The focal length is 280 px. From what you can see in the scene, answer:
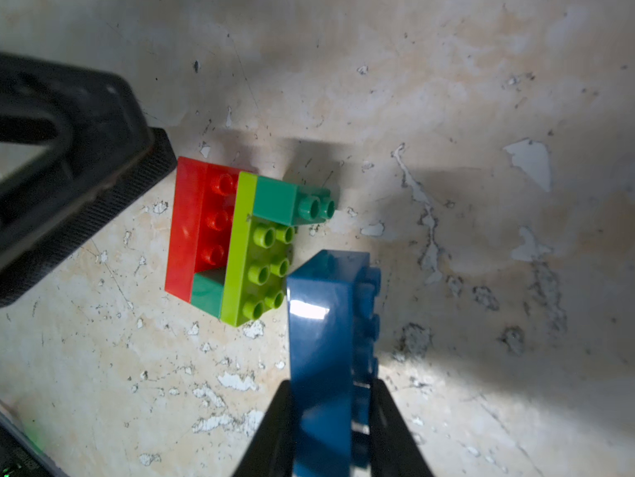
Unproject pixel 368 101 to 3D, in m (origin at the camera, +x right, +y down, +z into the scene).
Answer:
(0.022, -0.056, 0.120)

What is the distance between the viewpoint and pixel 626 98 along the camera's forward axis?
0.084m

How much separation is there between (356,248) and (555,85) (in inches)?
3.51

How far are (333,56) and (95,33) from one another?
19.4cm

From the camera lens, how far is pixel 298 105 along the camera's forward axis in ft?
0.443

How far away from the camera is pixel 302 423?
0.279 feet

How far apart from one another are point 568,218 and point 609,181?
15 millimetres

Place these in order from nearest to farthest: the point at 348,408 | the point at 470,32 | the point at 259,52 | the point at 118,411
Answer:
the point at 348,408 < the point at 470,32 < the point at 259,52 < the point at 118,411

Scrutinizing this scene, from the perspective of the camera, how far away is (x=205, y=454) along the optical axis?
186mm

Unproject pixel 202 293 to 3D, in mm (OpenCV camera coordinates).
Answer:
(-53, 23, 130)

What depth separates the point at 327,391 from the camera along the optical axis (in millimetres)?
81

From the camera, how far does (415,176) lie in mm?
114

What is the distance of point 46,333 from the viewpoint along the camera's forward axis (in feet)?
0.892

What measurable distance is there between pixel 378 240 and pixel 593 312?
7.7 centimetres

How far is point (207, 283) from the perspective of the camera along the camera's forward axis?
0.422 feet

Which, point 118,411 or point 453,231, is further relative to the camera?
point 118,411

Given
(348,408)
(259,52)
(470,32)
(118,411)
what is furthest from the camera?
(118,411)

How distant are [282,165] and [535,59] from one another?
0.351 ft

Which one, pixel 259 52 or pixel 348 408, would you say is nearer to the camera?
pixel 348 408

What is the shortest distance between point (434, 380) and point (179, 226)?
0.431 feet

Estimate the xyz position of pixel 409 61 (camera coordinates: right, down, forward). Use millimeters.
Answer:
(37, -67, 111)

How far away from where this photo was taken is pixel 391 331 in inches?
4.90
